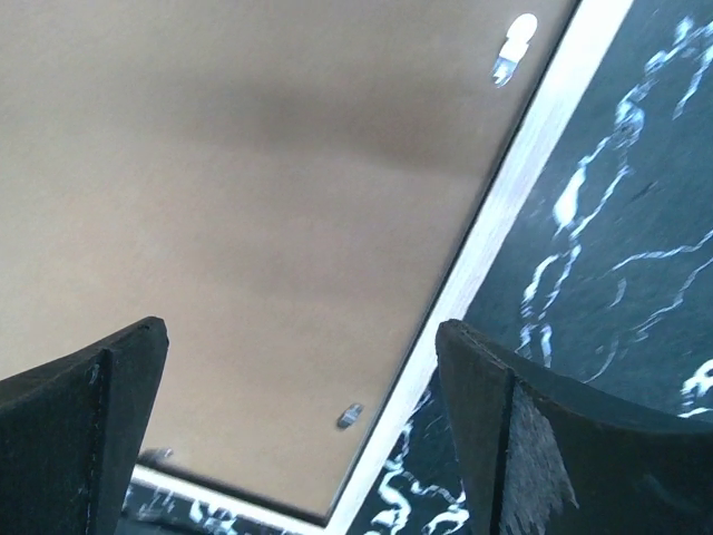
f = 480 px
Could you estimate how far the surface at column 74, row 193 is from the camera? No need to be exact. Answer in a sentence.
=> From the viewpoint of this photo, the surface at column 74, row 193 is 10 inches away.
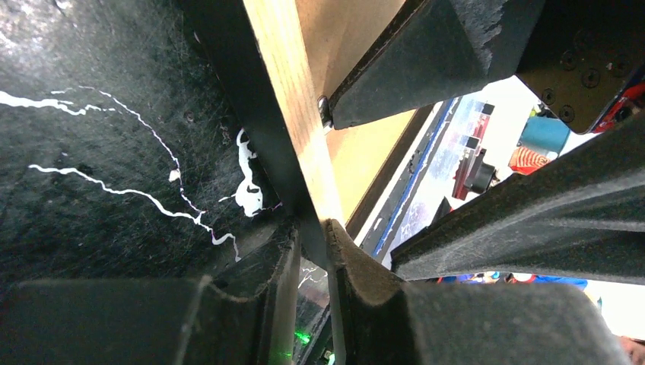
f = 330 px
Could you estimate how far the surface at column 312, row 101 is from the camera? No need to be exact. Answer in a sentence.
=> From the viewpoint of this photo, the surface at column 312, row 101 is 4 inches away.
